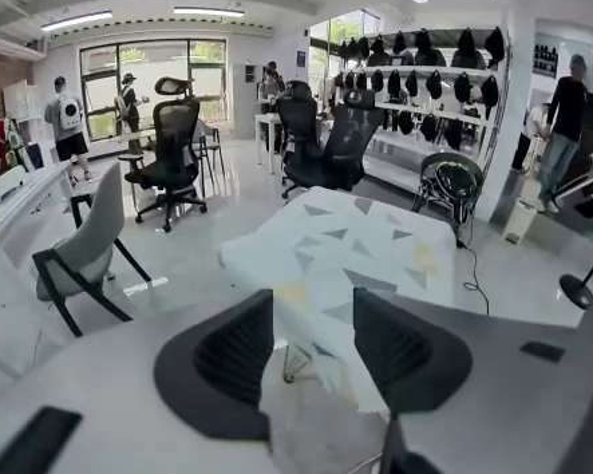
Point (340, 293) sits 374 mm from the camera.
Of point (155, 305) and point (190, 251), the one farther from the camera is point (190, 251).
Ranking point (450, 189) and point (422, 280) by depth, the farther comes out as point (450, 189).
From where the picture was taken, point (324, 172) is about 1484 mm away.
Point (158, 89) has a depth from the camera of 1001 mm.
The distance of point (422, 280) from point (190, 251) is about 1451 mm.
